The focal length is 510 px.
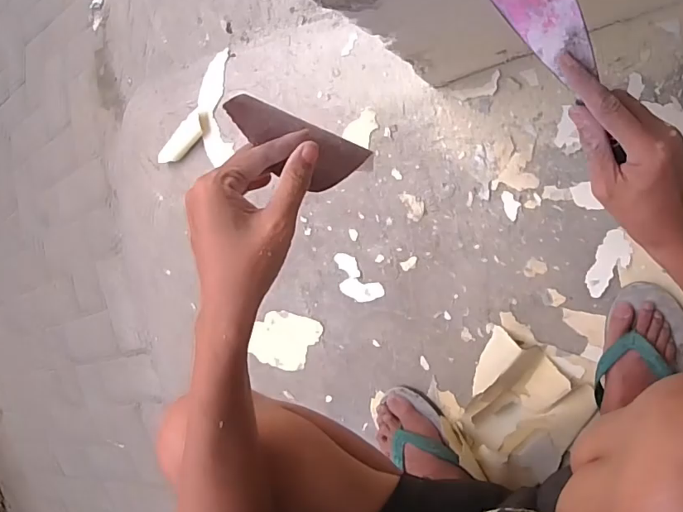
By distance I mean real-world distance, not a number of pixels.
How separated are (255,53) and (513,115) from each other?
1.416 feet

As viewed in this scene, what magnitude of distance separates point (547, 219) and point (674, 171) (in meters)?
0.28

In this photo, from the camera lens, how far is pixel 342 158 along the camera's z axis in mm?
389

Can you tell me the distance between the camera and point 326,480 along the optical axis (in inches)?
14.94

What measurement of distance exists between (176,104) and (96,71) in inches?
13.08

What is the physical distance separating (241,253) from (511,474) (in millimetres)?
466

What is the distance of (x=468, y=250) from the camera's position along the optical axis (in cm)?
59.9

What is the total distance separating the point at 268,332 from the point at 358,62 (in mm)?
411

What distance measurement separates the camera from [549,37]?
0.874ft

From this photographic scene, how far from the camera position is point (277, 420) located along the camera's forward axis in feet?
1.31

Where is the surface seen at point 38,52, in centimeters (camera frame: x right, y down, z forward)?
(-82.0, -47.3, 107.8)

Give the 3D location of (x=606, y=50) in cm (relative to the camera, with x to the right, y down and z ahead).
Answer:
(29.2, -22.9, 47.9)

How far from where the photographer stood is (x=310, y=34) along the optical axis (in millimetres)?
710

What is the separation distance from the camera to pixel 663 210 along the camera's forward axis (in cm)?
27.7

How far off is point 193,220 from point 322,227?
0.38 meters

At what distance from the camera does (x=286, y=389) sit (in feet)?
2.48

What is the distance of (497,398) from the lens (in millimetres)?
589

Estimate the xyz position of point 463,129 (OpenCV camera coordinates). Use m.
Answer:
(0.142, -0.149, 0.574)
